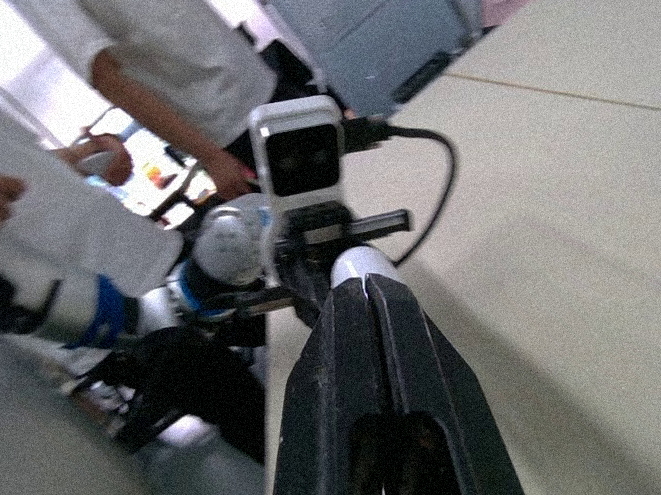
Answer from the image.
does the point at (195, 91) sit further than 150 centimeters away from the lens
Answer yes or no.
No.
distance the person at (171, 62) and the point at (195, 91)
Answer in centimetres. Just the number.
8
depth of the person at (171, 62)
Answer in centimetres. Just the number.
90
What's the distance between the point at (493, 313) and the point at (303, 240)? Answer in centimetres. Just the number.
15
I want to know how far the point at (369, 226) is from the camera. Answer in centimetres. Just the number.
22
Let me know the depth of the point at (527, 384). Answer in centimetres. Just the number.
22
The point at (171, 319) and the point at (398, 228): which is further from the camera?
point at (171, 319)
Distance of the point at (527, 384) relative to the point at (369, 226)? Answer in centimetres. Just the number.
13
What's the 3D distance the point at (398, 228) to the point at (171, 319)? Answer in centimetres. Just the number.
24
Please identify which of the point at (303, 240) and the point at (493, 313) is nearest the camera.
point at (303, 240)
